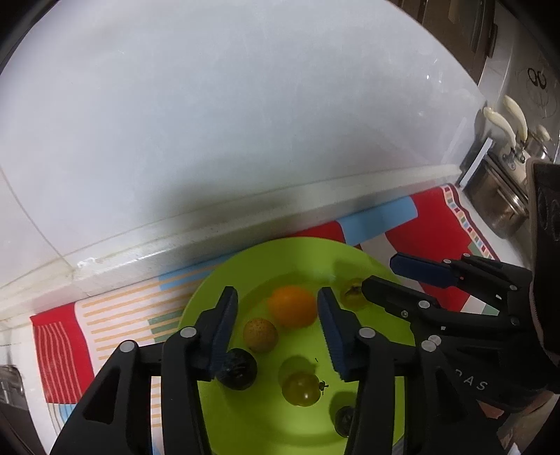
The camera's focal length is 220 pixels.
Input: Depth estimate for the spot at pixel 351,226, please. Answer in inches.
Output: Approx. 9.0in.
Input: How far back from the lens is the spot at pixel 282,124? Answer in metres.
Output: Approx. 0.130m.
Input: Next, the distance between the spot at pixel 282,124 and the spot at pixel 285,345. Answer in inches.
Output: Approx. 6.3in.
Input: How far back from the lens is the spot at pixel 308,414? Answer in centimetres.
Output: Approx. 11.9cm.
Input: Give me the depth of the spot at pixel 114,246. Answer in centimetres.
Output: Approx. 13.5cm.
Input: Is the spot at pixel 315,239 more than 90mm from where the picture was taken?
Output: Yes.
